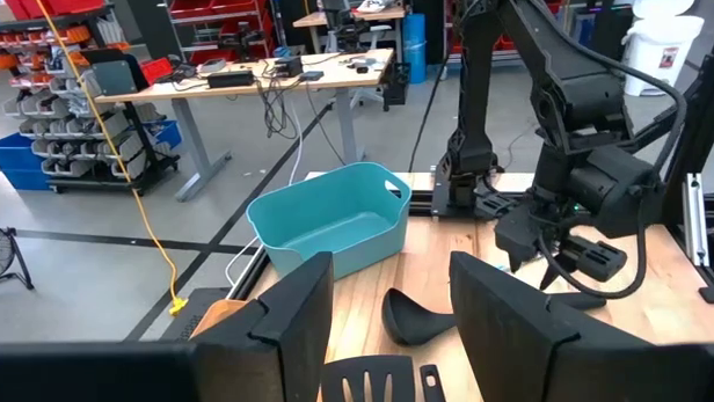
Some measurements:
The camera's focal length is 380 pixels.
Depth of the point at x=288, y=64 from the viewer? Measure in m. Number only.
2.266
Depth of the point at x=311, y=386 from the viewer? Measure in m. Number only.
0.080
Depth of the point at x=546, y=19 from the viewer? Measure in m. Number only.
0.438
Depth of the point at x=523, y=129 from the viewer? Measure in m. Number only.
3.157
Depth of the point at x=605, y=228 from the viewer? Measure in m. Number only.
0.365
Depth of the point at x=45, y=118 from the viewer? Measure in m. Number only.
2.787
